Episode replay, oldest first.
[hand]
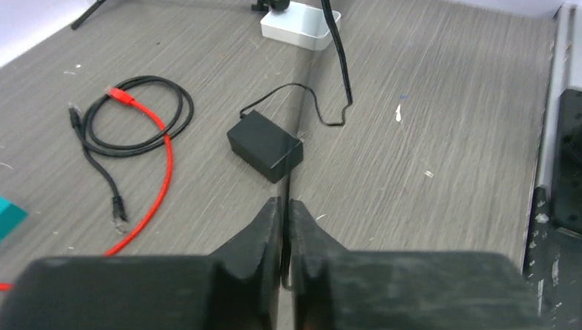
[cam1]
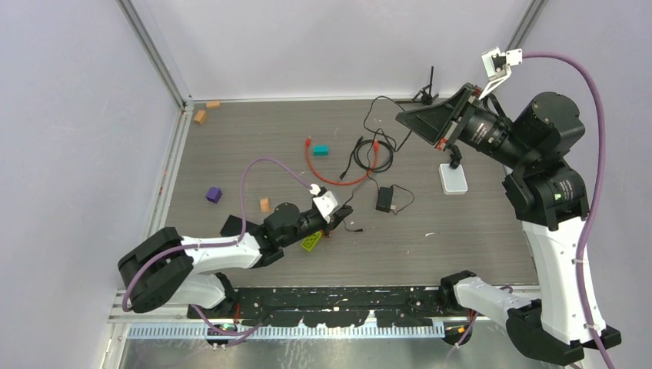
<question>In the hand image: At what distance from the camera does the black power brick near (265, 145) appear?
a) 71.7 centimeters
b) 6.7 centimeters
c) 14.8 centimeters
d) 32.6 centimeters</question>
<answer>d</answer>
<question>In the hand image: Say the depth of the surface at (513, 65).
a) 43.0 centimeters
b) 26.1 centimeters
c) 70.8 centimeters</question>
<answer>a</answer>
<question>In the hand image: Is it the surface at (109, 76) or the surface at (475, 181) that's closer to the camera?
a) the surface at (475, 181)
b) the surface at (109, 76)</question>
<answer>a</answer>
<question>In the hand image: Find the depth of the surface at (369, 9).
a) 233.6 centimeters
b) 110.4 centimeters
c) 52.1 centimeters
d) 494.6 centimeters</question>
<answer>c</answer>
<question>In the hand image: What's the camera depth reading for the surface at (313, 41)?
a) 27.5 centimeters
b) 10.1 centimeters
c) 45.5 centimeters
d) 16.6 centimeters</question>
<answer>c</answer>
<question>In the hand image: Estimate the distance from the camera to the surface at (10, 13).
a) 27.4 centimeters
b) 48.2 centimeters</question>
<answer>b</answer>
